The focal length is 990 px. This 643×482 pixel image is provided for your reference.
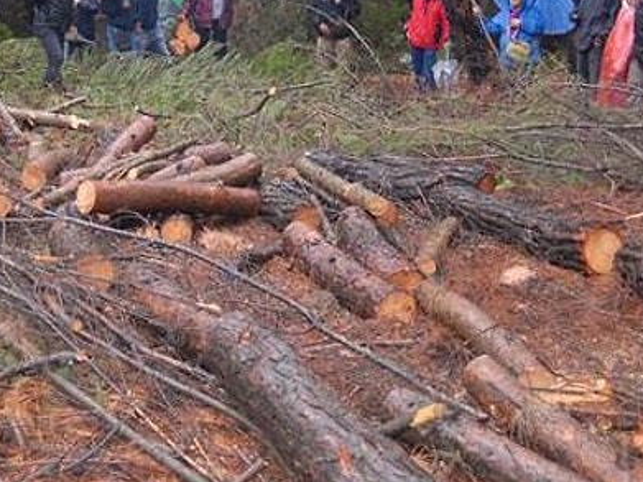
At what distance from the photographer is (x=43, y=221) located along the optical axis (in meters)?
5.88

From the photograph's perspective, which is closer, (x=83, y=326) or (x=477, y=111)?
(x=83, y=326)

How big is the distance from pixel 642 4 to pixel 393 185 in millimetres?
3128

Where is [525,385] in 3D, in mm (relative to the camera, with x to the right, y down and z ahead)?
(852, 605, 4216)

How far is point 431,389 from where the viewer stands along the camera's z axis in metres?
4.21

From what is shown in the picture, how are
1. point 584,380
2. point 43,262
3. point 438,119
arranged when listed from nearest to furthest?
point 584,380, point 43,262, point 438,119

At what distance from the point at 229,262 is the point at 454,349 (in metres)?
1.62

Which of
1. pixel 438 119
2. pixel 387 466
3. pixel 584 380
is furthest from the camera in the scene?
pixel 438 119

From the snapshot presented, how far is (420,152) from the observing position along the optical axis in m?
7.44

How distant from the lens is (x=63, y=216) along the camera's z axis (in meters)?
5.83

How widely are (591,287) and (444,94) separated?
3.83 metres

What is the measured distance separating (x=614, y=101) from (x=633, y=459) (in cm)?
530

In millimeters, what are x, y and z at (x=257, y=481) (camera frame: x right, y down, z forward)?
(-245, 914, 3787)

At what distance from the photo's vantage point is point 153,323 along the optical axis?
479 cm

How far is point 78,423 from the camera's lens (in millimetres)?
4042

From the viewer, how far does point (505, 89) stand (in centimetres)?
883

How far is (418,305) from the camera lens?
5255mm

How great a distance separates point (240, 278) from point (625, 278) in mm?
2067

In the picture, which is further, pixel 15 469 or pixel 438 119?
pixel 438 119

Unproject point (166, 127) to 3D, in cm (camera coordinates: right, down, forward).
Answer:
(-130, -95, 826)

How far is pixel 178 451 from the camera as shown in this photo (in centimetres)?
390

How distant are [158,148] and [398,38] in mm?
7609

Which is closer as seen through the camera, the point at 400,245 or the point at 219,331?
the point at 219,331
